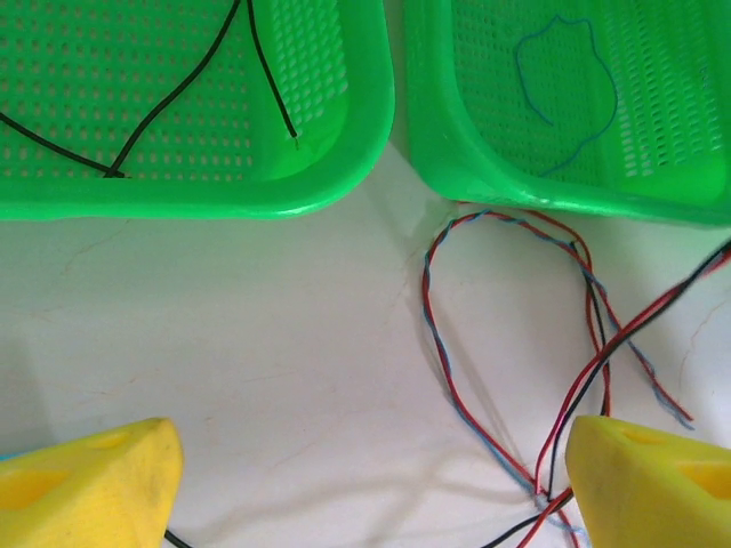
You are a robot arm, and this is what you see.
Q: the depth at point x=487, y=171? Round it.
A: 22 centimetres.
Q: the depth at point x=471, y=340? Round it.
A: 31 centimetres.
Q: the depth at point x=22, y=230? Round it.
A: 22 centimetres.
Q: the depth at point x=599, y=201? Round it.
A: 24 centimetres.
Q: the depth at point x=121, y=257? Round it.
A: 23 centimetres.
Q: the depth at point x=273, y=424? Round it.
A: 25 centimetres.
